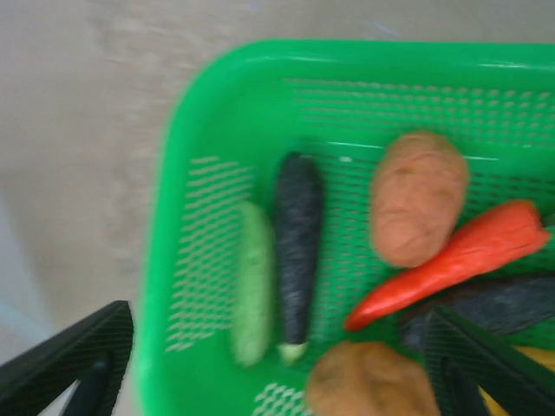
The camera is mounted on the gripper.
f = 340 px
Depth comparison of the brown potato and the dark eggplant: the farther is the dark eggplant.
From the image, the width of the green cucumber is estimated at 2.8 centimeters.
The distance of the orange-red carrot at pixel column 460, row 260 from the green cucumber at pixel column 254, row 294 is about 14.2 centimeters.
The maximum extent of the green cucumber is roughly 11.9 centimeters.
